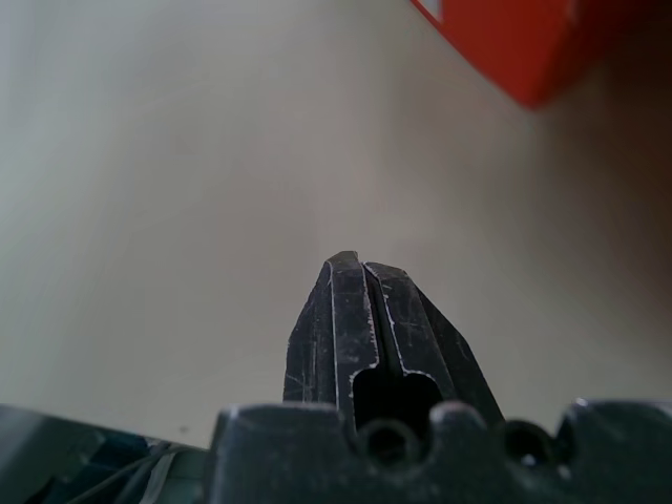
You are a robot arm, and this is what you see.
The actual distance between the spot at pixel [506, 83] and the spot at pixel [368, 277] is close to 9 cm.
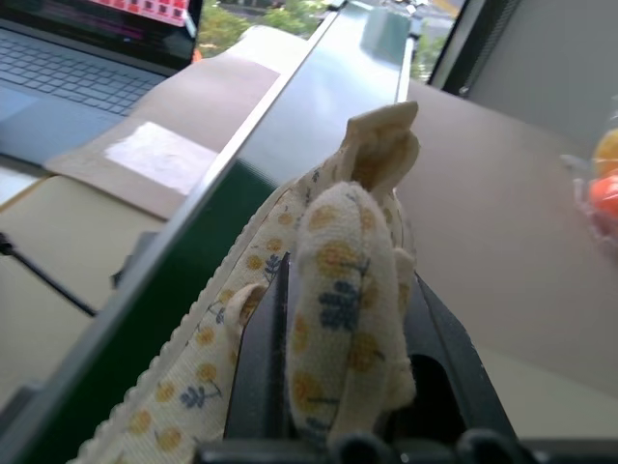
The actual distance between the spot at pixel [34, 203] and the spot at pixel [155, 92] is close to 14 cm.
